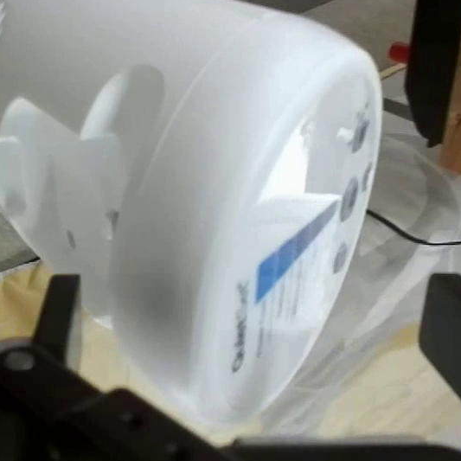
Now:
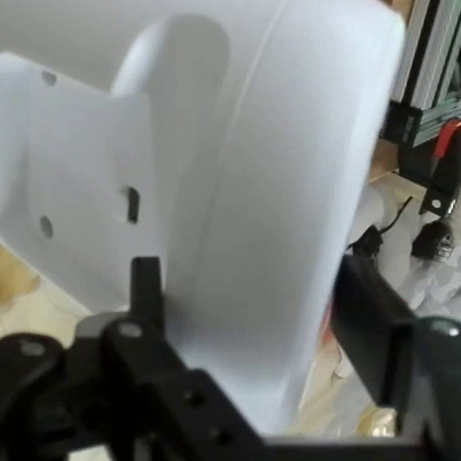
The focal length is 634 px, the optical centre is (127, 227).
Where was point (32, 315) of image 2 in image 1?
hidden
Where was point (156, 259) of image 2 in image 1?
moved
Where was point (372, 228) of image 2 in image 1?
out of view
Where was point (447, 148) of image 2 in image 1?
out of view
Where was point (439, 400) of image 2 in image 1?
on the gripper
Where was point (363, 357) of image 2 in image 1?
on the gripper
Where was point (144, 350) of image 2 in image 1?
on the gripper
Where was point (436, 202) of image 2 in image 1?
out of view
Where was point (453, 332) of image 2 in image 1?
on the gripper
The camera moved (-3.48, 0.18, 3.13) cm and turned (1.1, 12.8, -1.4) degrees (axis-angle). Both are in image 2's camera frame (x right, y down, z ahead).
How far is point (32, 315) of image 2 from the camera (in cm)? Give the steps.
In image 1: hidden, so can't triangulate
Depth by eye ~ 60.9 cm
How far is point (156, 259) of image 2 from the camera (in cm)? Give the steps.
In image 1: it moved, so can't triangulate
Depth by eye ~ 15.6 cm
